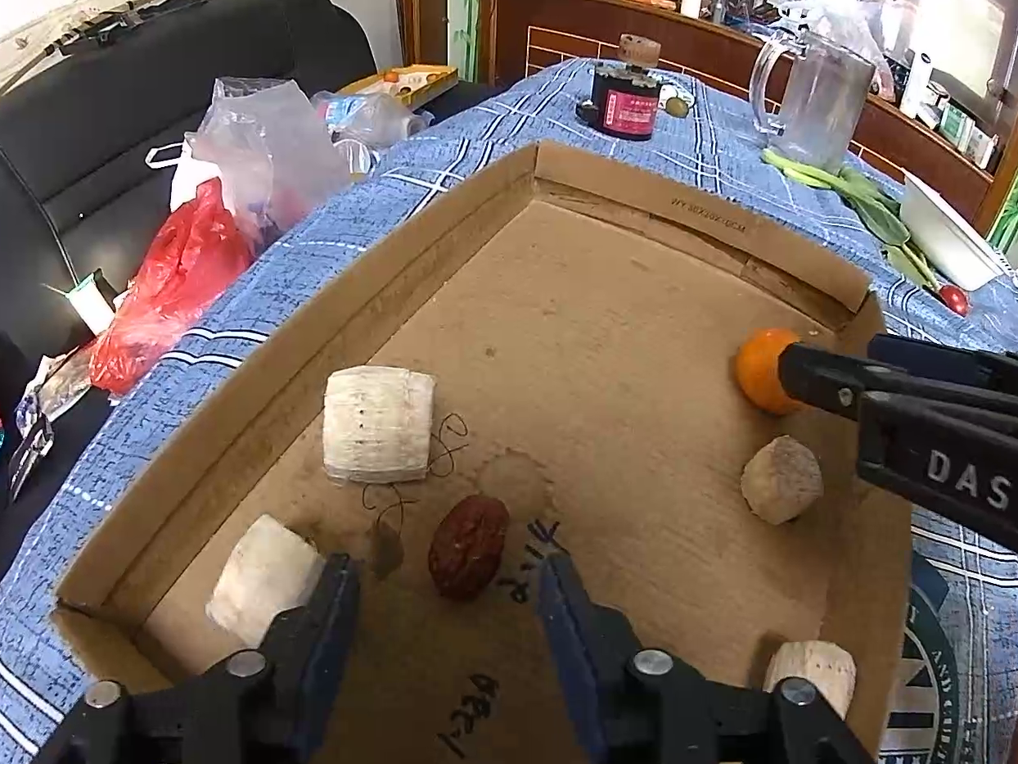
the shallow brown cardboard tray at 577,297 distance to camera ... 8.4 inches
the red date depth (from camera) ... 5.2 inches
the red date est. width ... 0.7 inches
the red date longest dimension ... 1.2 inches
